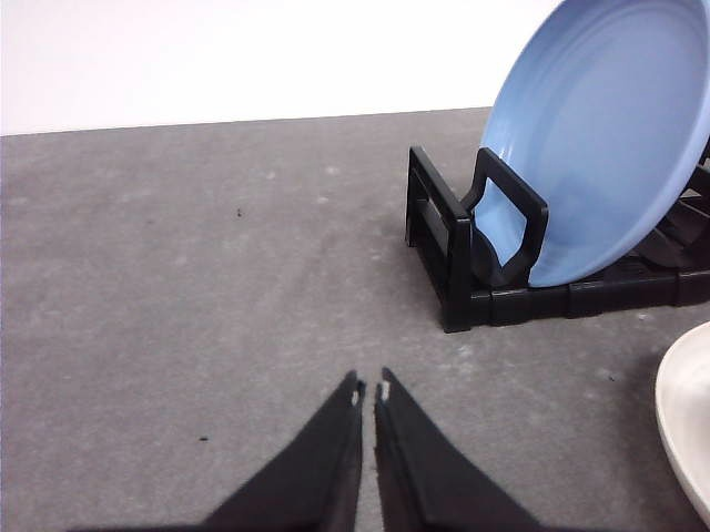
[request] In this picture, how far from the camera is the point at x=302, y=136, in centimeters?
[reply] around 63.9 centimetres
[request] In three-dimensional space, how far apart are the point at x=403, y=323 and the point at x=178, y=355, in centimeters?
[reply] around 13.8 centimetres
[request] Could you estimate how far the point at x=123, y=93 is from the camera, in centimeters?
[reply] around 64.8 centimetres
[request] Tell me which of the point at x=496, y=499 and the point at x=540, y=167 sits nearer to the lens.
[reply] the point at x=496, y=499
[request] Is the point at x=178, y=355 nearer to the point the photo was taken from than the point at x=398, y=31?
[reply] yes
[request] How far is the point at x=403, y=323 from me, looking through this camera, in centimeters?
[reply] around 32.4 centimetres
[request] What is the distance between the point at x=496, y=499 and the point at x=540, y=167, measured point to point, in centimeters?
[reply] around 33.4 centimetres
